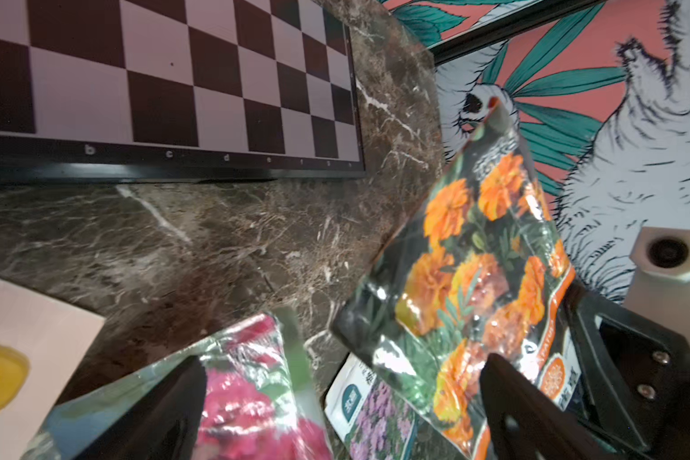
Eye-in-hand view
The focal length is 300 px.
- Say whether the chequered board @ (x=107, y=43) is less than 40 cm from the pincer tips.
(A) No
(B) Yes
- B
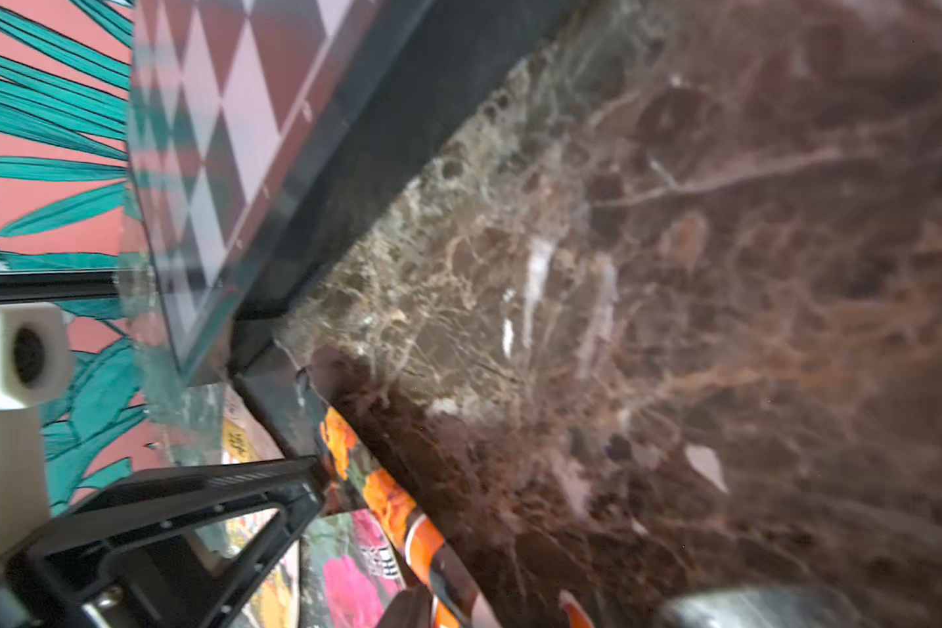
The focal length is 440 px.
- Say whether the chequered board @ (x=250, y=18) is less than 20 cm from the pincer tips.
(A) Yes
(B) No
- A
